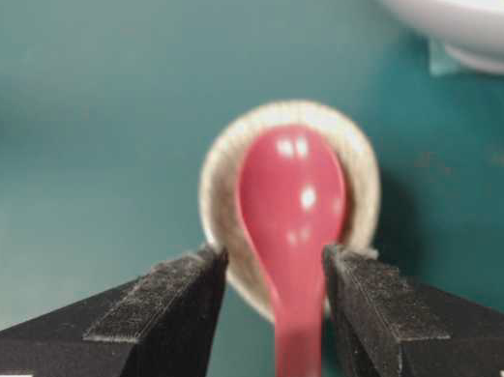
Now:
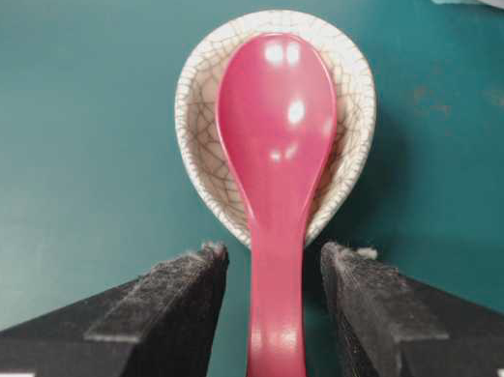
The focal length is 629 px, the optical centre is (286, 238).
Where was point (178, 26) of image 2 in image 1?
[202, 120]
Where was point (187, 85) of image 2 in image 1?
[209, 178]
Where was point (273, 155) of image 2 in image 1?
[290, 236]
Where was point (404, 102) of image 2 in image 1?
[411, 170]
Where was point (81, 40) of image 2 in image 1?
[118, 141]
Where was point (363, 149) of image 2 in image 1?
[372, 218]
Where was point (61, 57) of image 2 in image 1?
[101, 158]
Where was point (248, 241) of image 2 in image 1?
[271, 315]
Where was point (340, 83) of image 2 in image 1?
[346, 163]
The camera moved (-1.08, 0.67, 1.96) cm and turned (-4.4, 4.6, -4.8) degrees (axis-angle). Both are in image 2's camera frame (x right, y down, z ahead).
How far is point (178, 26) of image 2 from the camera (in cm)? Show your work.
Match in image 1: (202, 120)
Lens distortion: small
Corrected for the turn = (202, 120) rotated by (4.4, -4.6, 4.8) degrees = (161, 58)
Parallax in y = 58 − 26 = 32 px
Pixels from centre = 58 − 238 = -180 px
Depth = (focal length × move down − pixels from centre × move ahead) ÷ parallax = (629 × 0.67 − (-180) × 1.96) ÷ 32 = (421.43 − (-352.8)) ÷ 32 = 774.23 ÷ 32 = 24.2 cm
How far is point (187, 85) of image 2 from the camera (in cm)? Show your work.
Match in image 1: (209, 178)
Lens distortion: small
Corrected for the turn = (209, 178) rotated by (4.4, -4.6, 4.8) degrees = (164, 119)
Parallax in y = 119 − 85 = 34 px
Pixels from centre = 119 − 238 = -119 px
Depth = (focal length × move down − pixels from centre × move ahead) ÷ parallax = (629 × 0.67 − (-119) × 1.96) ÷ 34 = (421.43 − (-233.24)) ÷ 34 = 654.67 ÷ 34 = 19.3 cm
